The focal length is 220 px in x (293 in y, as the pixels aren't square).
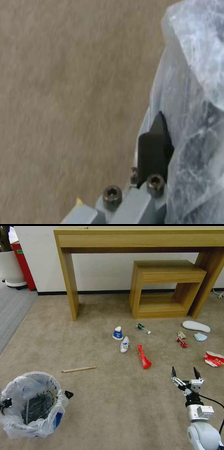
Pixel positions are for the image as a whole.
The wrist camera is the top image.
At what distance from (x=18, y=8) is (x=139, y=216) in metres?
0.524

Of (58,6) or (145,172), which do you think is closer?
(145,172)

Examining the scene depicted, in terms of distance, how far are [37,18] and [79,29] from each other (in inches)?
3.67

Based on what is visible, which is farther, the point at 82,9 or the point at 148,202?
the point at 82,9

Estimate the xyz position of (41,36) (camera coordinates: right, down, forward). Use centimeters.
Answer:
(-14.6, -12.0, 49.5)

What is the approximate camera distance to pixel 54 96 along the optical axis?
470mm

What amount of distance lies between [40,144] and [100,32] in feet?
0.702

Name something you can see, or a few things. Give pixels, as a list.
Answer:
- clear liner bag [218,80]

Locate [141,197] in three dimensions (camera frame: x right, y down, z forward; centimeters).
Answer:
(1.2, 2.7, 8.9)

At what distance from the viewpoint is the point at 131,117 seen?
43.6cm

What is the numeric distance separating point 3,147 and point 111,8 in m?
0.311

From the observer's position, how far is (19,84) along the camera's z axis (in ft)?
1.589

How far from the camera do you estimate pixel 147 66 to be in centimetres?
45.1

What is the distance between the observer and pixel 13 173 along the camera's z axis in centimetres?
45.3

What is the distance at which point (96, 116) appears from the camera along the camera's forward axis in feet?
1.473

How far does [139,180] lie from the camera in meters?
0.111

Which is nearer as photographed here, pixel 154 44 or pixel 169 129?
pixel 169 129

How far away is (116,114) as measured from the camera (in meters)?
0.443
